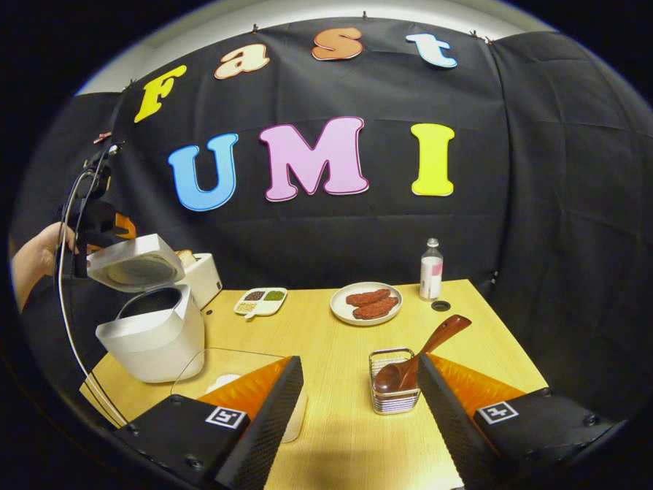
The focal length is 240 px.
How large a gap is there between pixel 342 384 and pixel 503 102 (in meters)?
1.27

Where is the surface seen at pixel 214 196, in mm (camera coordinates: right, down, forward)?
(-415, -205, 778)

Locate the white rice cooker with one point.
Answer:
(154, 341)

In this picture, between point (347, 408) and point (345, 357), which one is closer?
point (347, 408)

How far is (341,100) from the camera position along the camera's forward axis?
664 millimetres

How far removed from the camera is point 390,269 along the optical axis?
0.84m

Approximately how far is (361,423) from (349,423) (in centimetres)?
2.0

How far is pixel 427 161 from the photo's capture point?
0.72m

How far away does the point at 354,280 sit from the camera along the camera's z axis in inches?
33.73

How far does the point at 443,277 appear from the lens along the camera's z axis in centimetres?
84.3

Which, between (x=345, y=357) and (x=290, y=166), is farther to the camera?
(x=290, y=166)

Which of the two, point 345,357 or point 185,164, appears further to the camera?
point 185,164

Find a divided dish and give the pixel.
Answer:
(260, 299)

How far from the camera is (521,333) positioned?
64.7 cm

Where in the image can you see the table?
(341, 432)

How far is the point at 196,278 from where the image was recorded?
66.7 centimetres

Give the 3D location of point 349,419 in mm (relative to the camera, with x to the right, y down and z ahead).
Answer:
(25, 311, 270)

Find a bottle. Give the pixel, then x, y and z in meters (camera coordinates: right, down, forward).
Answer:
(430, 269), at (0.272, 0.073, 0.565)

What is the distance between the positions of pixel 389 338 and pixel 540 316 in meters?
0.68

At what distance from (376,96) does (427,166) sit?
0.35 meters

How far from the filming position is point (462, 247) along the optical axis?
80.3 cm
